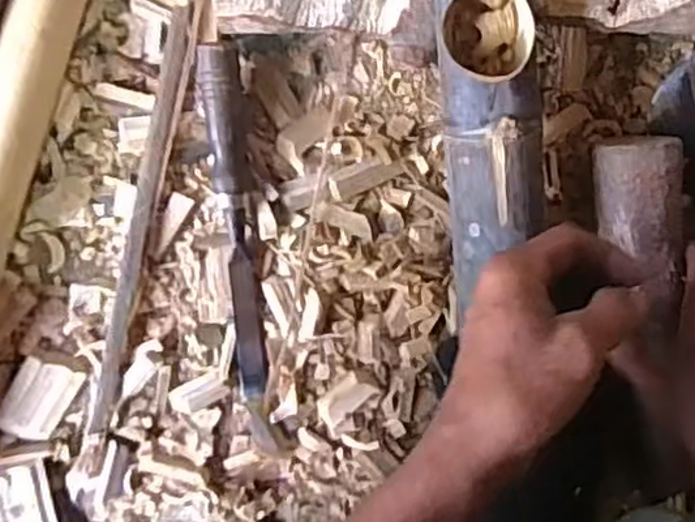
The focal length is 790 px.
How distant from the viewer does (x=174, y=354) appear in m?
0.60

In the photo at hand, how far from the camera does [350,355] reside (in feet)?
1.94

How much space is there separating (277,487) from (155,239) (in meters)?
0.20

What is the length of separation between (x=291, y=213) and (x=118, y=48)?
156mm

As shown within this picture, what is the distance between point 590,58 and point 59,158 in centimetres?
36.6

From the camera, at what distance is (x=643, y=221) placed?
1.639 ft

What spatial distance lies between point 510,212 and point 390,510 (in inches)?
7.96

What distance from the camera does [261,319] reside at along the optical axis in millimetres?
588

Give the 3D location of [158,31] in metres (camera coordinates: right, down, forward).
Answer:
(-0.121, -0.155, 0.557)

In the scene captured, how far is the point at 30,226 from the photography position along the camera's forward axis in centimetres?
58.8

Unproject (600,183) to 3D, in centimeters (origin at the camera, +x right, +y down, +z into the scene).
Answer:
(16.9, -5.1, 50.6)

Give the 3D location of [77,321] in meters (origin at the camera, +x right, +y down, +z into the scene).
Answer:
(-0.173, 0.036, 0.603)

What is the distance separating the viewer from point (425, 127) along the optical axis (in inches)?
22.12

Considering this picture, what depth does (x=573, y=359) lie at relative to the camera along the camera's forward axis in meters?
0.35

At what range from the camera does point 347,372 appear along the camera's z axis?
59.2 centimetres

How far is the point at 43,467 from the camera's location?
0.62 meters
